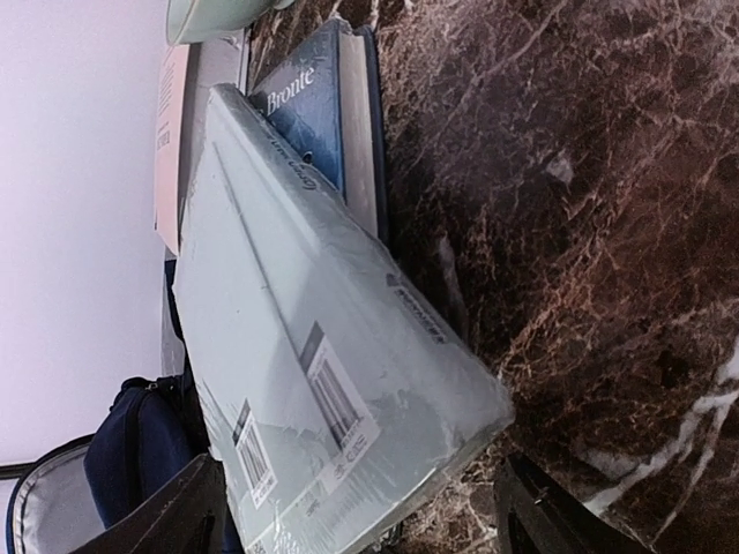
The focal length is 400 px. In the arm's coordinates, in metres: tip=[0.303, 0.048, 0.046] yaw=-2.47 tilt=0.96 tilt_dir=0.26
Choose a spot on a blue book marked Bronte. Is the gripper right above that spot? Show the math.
Blue book marked Bronte: pixel (318, 110)
Going straight down, the gripper lands at: (360, 478)
Gap right in the image ≈ -0.054 m
Gap up in the image ≈ 0.109 m
Image right, in the arm's axes = (cos(yaw), sin(yaw)) = (cos(-2.47), sin(-2.47)) = (-0.783, -0.622)
Image up, in the arm's axes = (-sin(yaw), cos(yaw)) = (0.622, -0.783)
Move = gap right · image right + gap up · image up = -0.054 · (-0.783, -0.622) + 0.109 · (0.622, -0.783) = (0.110, -0.052) m
Goal = tip + move = (0.303, 0.048) + (0.110, -0.052) = (0.413, -0.004) m
Length of the move = √(0.110² + (-0.052)²) = 0.122 m
Lined up (within 0.02 m)? 0.122 ≥ 0.02, so no
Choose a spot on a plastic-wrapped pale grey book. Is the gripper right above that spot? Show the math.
Plastic-wrapped pale grey book: pixel (300, 381)
Going straight down, the gripper lands at: (360, 478)
Gap right in the image ≈ -0.016 m
Gap up in the image ≈ 0.024 m
Image right, in the arm's axes = (cos(yaw), sin(yaw)) = (cos(-2.47), sin(-2.47)) = (-0.783, -0.622)
Image up, in the arm's axes = (-sin(yaw), cos(yaw)) = (0.622, -0.783)
Move = gap right · image right + gap up · image up = -0.016 · (-0.783, -0.622) + 0.024 · (0.622, -0.783) = (0.027, -0.009) m
Goal = tip + move = (0.303, 0.048) + (0.027, -0.009) = (0.330, 0.039) m
Length of the move = √(0.027² + (-0.009)²) = 0.028 m
Lined up (within 0.02 m)? 0.028 ≥ 0.02, so no
